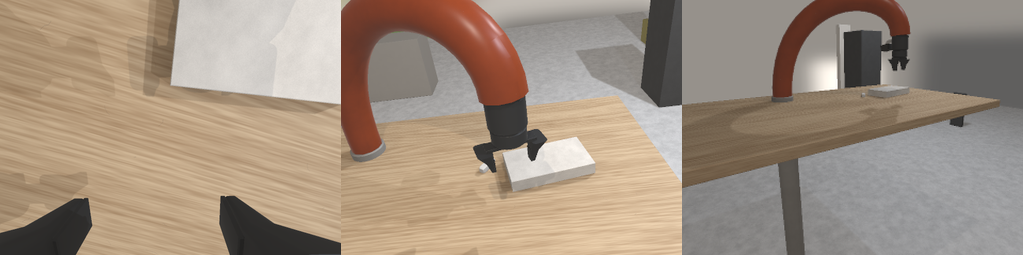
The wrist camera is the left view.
The distance from the camera to the point at (188, 135) is 20.6 cm.
Of the pair the box at (260, 48) and the point at (31, 151), the one farther out is the point at (31, 151).
The direct distance between the point at (188, 135) and the box at (260, 48) works out to 10.9 cm.
The segment joining the point at (143, 85) and the point at (206, 220) has a length of 18.8 cm.
From the camera's viewpoint, the farther of the point at (143, 85) and the point at (59, 197) is the point at (59, 197).
Of the point at (206, 220) and the point at (317, 17), the lower depth value goes to the point at (317, 17).
Taking depth into account, the point at (59, 197) and the point at (170, 131) are 16.6 cm apart.
